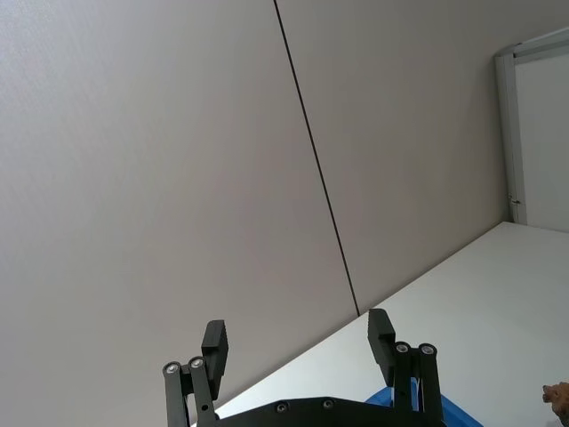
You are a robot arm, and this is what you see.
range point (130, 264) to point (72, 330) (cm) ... 9.6
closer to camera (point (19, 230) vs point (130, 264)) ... point (19, 230)
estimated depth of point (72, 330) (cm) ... 40.5
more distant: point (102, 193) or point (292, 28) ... point (292, 28)
